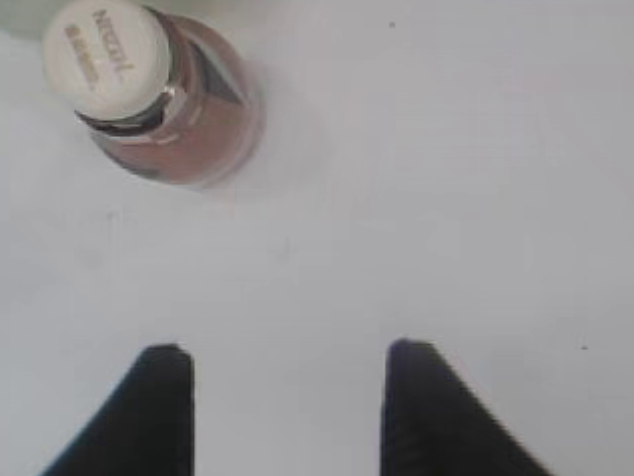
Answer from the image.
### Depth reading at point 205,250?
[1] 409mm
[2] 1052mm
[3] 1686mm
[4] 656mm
1

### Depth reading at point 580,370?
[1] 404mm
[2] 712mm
1

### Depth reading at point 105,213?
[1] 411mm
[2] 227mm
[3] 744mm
1

